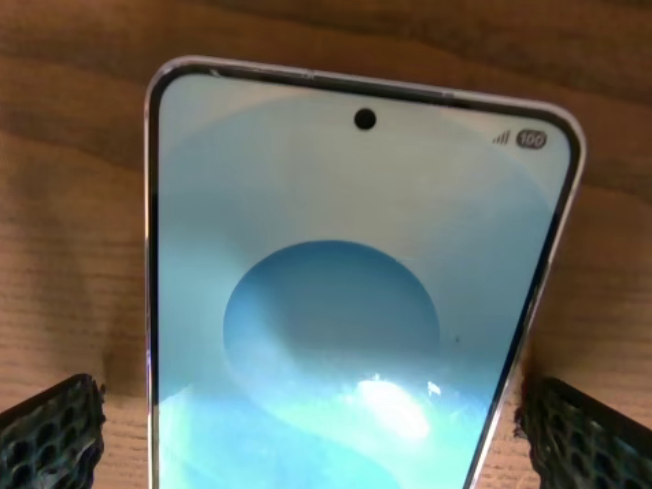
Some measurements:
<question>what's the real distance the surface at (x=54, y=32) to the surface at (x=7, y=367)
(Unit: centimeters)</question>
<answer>7.2 centimeters</answer>
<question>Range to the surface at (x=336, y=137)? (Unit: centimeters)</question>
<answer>7.4 centimeters</answer>
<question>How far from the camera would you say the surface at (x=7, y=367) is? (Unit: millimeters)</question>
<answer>96 millimeters</answer>
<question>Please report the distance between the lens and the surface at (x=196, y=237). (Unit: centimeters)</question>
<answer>7.9 centimeters</answer>
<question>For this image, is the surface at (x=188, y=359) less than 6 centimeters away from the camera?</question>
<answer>no</answer>
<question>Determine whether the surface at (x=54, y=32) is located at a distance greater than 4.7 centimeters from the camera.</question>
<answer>yes</answer>
